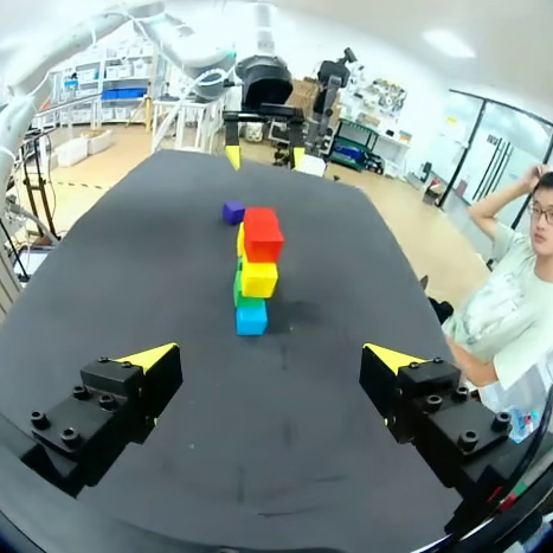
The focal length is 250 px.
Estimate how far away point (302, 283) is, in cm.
37.4
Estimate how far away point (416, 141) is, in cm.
342.8
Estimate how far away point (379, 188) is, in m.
3.163
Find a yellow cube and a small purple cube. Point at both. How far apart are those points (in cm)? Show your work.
Yellow cube: at (257, 275), depth ~ 24.0 cm
Small purple cube: at (233, 210), depth ~ 43.3 cm
Offset in the image plane ~ 12.0 cm
Depth offset = 43.3 - 24.0 = 19.3 cm
Straight-line distance = sqrt(offset in the image plane**2 + depth offset**2) = sqrt(12.0**2 + 19.3**2) = 22.7 cm
